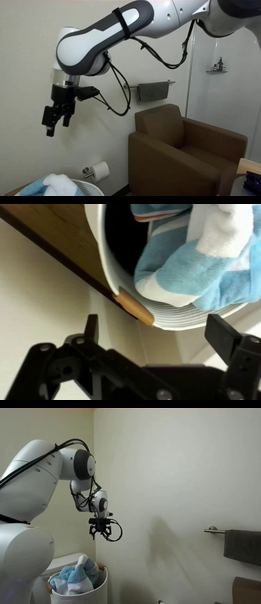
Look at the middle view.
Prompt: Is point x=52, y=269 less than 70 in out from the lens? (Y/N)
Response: Y

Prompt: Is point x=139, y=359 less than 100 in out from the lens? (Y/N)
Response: Y

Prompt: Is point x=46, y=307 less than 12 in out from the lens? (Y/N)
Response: N

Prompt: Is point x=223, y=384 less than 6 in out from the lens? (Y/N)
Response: Y

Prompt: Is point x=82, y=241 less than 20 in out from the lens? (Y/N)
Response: N

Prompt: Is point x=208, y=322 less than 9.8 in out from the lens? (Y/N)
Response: Y

